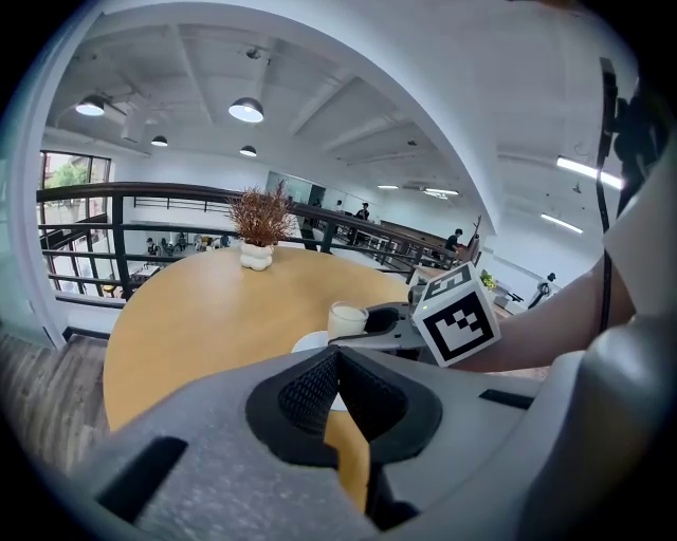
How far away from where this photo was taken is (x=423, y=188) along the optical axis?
5084 millimetres

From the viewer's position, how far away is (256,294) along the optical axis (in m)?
0.367

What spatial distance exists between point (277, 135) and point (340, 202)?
11.439 ft

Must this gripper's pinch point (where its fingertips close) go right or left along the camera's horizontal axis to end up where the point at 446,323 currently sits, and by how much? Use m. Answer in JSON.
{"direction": "right", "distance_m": 0.084}

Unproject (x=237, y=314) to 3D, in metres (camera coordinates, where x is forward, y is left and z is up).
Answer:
(0.283, 0.204, -0.094)

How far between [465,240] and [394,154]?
3.908 m

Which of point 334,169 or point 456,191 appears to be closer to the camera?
point 456,191

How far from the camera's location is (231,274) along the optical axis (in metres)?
0.413

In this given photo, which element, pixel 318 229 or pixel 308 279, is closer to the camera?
pixel 308 279

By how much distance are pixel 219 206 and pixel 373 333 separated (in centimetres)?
664.7

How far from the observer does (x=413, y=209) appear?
233.15 inches

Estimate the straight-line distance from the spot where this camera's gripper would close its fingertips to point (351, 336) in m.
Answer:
0.089

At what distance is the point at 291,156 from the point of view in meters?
5.209

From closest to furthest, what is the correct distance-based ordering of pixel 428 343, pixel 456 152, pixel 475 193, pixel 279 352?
1. pixel 428 343
2. pixel 279 352
3. pixel 456 152
4. pixel 475 193

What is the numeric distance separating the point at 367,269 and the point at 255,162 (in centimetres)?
650.9

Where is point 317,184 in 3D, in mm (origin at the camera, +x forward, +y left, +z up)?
(6001, 846, 3393)

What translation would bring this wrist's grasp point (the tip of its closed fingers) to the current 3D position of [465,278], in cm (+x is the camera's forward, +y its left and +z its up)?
(1.0, -10.5, 4.4)

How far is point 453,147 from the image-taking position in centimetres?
134.6

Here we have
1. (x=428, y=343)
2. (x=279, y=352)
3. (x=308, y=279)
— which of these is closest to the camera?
(x=428, y=343)

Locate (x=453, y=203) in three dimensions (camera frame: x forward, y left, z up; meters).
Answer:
(4.999, -4.287, 2.428)

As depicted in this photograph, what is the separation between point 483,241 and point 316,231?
20.537 ft

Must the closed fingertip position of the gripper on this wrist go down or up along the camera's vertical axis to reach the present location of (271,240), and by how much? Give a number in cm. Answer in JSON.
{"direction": "up", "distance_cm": 14.0}

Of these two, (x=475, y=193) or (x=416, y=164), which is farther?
(x=416, y=164)

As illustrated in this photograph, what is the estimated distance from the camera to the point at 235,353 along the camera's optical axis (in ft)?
0.671

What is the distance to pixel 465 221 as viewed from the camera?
480.8 centimetres

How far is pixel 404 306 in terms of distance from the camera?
8.56 inches

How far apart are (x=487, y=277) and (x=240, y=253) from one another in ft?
5.631
